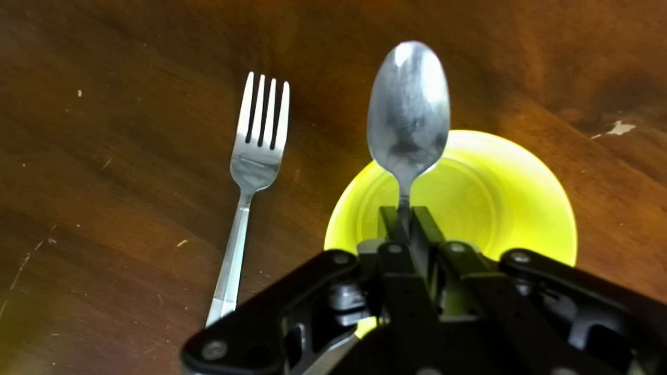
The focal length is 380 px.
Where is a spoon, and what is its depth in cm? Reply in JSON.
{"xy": [409, 112], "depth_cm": 15.1}
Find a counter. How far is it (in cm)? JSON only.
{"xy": [130, 234], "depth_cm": 22.7}
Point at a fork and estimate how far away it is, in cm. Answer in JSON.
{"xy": [255, 169], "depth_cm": 21.7}
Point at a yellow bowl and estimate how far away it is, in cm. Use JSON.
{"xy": [532, 209], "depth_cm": 20.3}
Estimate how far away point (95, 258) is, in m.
0.230
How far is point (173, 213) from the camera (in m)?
0.225
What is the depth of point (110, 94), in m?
0.209
